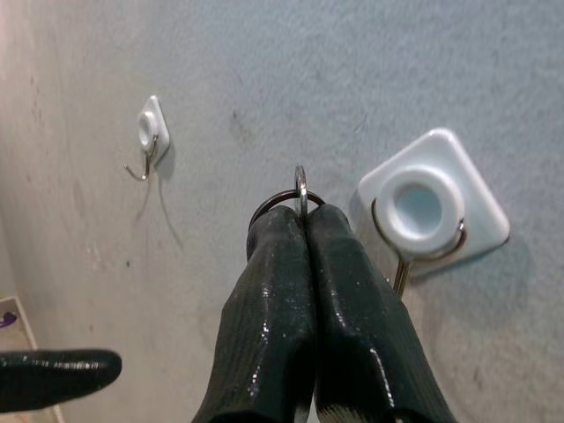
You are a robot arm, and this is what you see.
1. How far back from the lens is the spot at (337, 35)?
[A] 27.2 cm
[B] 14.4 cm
B
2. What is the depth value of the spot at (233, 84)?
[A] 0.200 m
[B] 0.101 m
A
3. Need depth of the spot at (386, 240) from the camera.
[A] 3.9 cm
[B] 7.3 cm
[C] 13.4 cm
C
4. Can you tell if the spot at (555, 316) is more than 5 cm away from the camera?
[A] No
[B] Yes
B
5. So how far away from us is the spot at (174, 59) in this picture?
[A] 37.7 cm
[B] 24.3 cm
B
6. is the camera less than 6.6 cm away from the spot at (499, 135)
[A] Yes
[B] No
B
